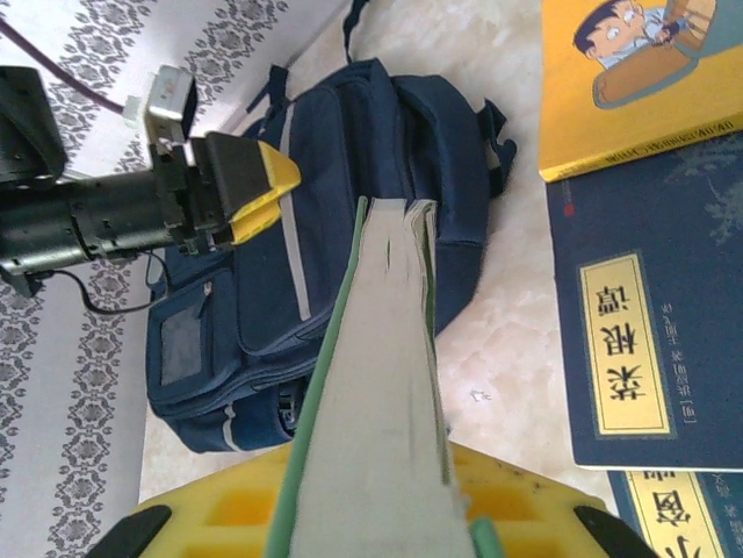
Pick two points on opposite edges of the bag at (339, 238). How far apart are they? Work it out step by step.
True size: about 40.4 cm
Edges: (218, 450), (432, 76)
Size in the image = sqrt((432 - 218)^2 + (450 - 76)^2) = 431 px
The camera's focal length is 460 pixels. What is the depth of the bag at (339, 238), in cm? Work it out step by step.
Depth = focal length * true size / size in the image = 460 * 40.4 / 431 = 43.1 cm
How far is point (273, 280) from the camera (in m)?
0.386
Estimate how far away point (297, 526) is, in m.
0.059
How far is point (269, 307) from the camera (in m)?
0.381
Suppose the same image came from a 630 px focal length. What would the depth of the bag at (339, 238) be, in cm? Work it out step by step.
Depth = focal length * true size / size in the image = 630 * 40.4 / 431 = 59.1 cm
